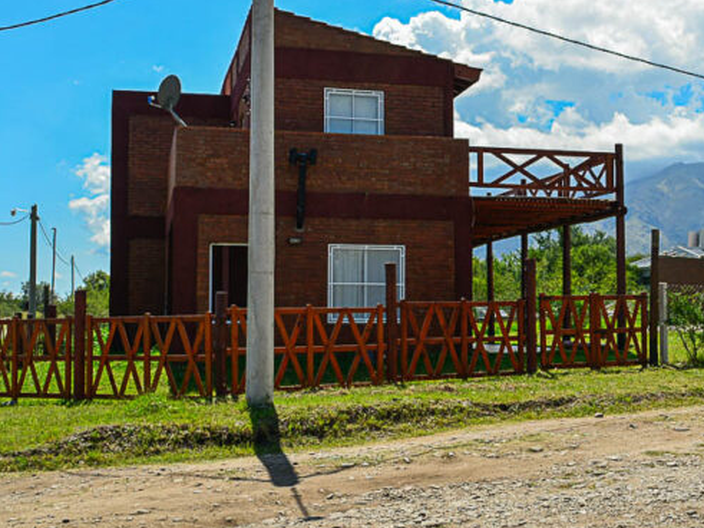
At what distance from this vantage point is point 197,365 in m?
11.7

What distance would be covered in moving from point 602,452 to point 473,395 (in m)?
3.15

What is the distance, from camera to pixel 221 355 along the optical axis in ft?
37.6

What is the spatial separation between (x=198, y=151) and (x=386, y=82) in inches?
170

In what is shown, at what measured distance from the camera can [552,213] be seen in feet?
59.8

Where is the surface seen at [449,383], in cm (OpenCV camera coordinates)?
(141, 173, 1240)

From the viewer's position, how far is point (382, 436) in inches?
379

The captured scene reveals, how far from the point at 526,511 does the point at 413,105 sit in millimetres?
12477

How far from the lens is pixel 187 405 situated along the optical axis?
35.2 feet

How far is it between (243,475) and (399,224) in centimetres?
885

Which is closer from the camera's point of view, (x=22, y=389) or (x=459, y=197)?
(x=22, y=389)

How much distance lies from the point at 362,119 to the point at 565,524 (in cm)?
1257

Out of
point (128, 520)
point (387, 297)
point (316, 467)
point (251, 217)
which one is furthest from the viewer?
point (387, 297)

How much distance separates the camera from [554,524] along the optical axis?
5858 mm

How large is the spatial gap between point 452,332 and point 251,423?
15.5 feet

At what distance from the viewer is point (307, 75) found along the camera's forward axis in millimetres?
17142

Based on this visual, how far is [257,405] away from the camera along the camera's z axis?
10.1 metres

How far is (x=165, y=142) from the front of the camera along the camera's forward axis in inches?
838

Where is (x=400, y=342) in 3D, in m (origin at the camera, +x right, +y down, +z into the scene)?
(0.73, 1.17, 12.88)

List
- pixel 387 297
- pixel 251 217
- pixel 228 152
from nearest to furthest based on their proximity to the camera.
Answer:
pixel 251 217, pixel 387 297, pixel 228 152

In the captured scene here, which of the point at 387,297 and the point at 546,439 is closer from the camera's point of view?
the point at 546,439

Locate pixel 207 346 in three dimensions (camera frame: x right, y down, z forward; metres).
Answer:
(-1.91, 1.09, 11.53)

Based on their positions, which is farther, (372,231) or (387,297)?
(372,231)
